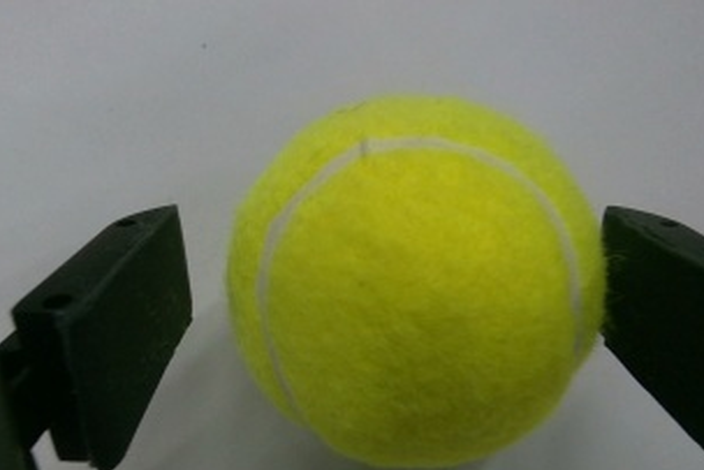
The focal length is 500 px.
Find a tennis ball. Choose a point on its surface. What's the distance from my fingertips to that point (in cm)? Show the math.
Where the fingertips would meet: pixel (378, 256), depth ≈ 10.8 cm
Tennis ball: pixel (415, 278), depth ≈ 6.4 cm
Forward = object depth - fingertip depth = 6.4 - 10.8 = -4.4 cm
Right of the fingertips ≈ 0.3 cm
Down from the fingertips ≈ 0.5 cm
Total distance = sqrt(forward^2 + right^2 + down^2) = sqrt((-4.4)^2 + 0.3^2 + 0.5^2) = 4.4 cm
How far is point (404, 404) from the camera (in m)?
0.070
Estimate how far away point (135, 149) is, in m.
0.137
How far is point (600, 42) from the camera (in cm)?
16.8
